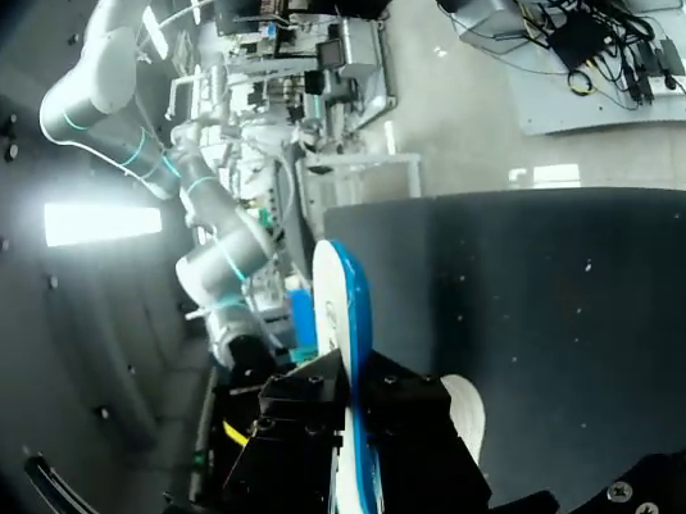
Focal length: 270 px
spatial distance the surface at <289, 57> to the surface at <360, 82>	0.6 m
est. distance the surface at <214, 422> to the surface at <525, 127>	4.9 m
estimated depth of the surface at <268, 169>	4.3 m
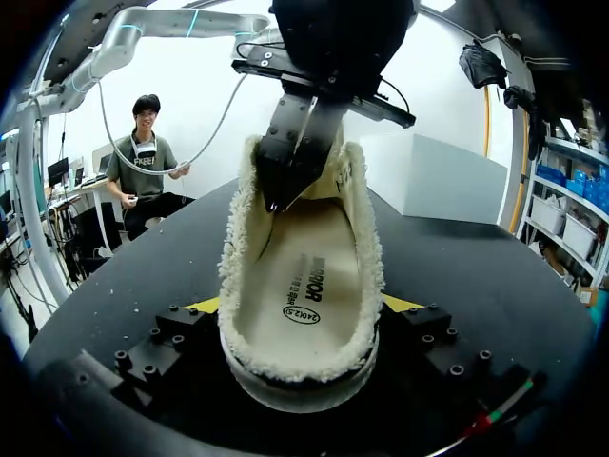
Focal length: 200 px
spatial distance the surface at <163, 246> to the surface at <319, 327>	0.2 m
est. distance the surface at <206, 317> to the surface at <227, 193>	0.4 m
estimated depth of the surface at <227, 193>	0.4 m
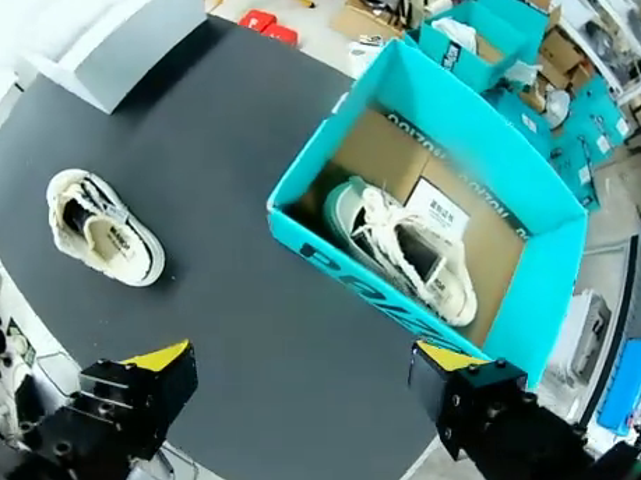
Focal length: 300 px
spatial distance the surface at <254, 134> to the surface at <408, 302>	0.3 m
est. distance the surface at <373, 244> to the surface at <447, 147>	0.2 m
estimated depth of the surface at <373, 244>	0.4 m
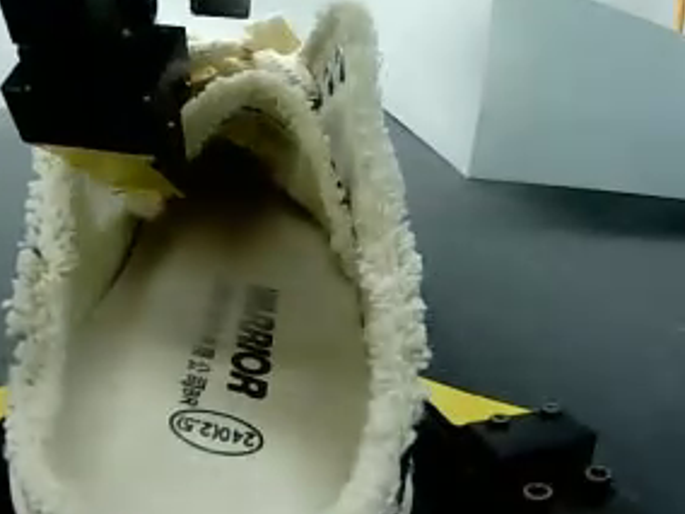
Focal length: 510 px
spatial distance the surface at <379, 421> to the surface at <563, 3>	0.3 m
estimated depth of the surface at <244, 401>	0.1 m
